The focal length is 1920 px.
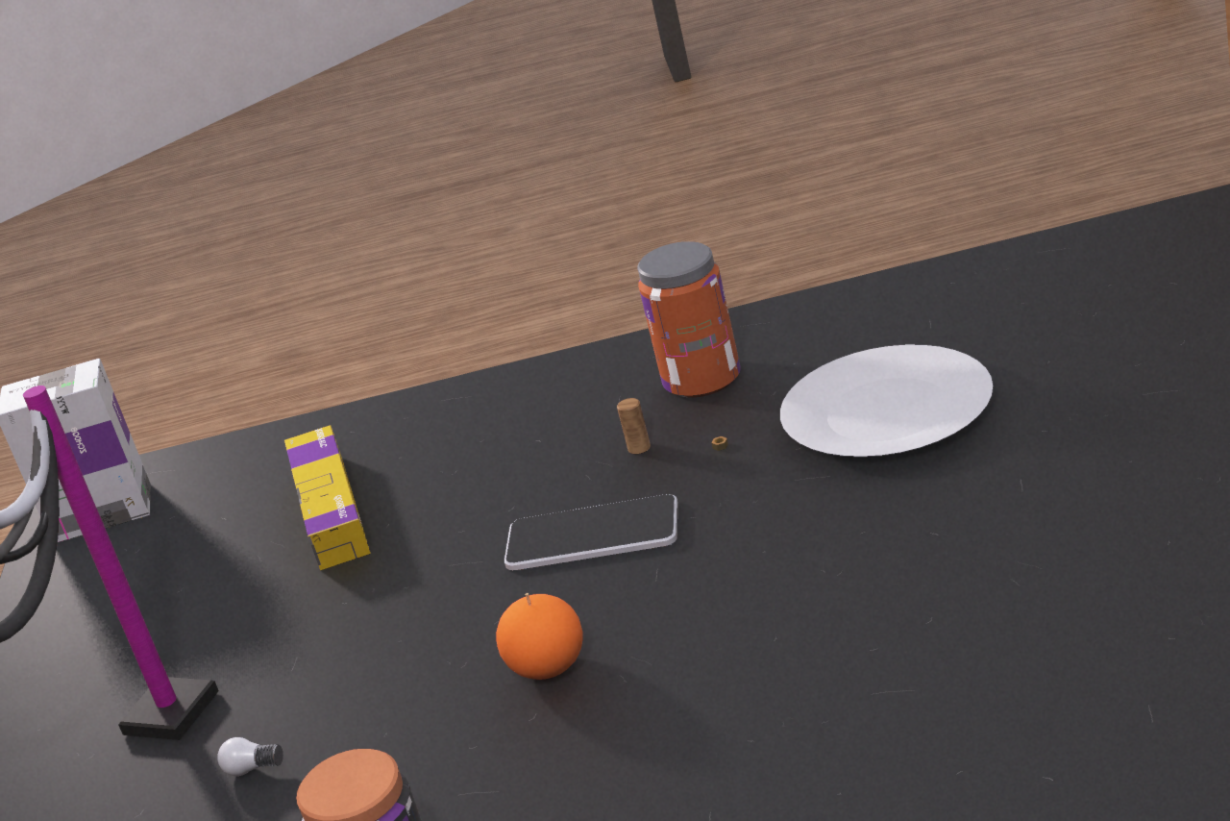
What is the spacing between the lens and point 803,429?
173.5cm

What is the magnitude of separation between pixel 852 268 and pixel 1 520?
7.588ft

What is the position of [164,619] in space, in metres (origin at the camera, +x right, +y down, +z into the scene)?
(-0.404, 0.188, 1.722)

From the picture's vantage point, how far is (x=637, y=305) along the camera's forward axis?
3.58m

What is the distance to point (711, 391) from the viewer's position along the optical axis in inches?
72.69

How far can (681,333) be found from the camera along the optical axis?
1.81 meters

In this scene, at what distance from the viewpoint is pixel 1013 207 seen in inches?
141.04

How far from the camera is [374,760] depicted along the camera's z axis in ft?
4.32

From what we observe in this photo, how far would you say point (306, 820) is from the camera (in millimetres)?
1292

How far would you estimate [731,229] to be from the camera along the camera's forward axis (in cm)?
377.8

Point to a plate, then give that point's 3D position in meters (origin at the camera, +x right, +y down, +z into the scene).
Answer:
[886, 400], at (0.249, -0.009, 1.763)

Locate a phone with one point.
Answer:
(592, 532)

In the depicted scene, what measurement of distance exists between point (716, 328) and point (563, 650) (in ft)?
1.47

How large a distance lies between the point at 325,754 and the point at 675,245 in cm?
61.8

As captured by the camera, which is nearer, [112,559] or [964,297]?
[112,559]

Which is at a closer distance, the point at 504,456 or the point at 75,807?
the point at 75,807

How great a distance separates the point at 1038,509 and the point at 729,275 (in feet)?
6.77

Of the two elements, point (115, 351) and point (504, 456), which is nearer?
point (504, 456)

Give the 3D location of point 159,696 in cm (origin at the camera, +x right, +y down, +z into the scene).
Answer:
(-37.2, 23.4, 157.0)
